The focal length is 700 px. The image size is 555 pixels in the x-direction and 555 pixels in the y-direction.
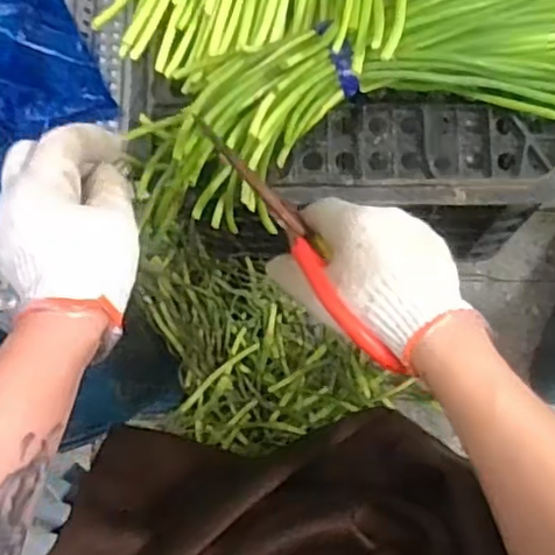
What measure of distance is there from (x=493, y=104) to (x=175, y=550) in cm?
37.9

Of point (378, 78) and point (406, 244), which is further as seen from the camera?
point (378, 78)

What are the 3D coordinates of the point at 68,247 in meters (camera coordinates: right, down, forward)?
(-0.110, -0.017, 0.418)

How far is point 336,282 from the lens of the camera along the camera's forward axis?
39.4cm

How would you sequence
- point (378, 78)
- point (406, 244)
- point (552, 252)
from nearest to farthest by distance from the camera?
point (406, 244), point (378, 78), point (552, 252)

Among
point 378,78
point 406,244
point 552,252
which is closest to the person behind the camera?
point 406,244

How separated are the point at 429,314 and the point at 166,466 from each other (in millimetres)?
223

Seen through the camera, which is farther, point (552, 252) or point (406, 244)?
point (552, 252)

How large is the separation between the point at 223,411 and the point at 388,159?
332 mm

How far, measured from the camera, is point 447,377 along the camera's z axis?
0.352m

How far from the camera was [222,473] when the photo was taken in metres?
0.485

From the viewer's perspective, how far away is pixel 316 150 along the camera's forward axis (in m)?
0.533

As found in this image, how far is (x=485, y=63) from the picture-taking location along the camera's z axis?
0.488 m

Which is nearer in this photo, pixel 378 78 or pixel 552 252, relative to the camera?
pixel 378 78

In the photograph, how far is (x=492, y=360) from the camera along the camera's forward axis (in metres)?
0.359

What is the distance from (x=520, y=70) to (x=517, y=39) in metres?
0.024

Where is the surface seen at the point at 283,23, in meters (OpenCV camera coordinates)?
(0.009, -0.187, 0.525)

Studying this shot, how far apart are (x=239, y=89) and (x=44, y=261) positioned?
16.9 cm

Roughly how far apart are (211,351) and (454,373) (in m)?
0.402

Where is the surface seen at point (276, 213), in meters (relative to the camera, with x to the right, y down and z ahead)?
(0.004, -0.039, 0.439)

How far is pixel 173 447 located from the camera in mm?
514

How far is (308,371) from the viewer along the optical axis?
2.440 ft

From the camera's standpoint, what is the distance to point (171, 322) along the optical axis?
734 millimetres
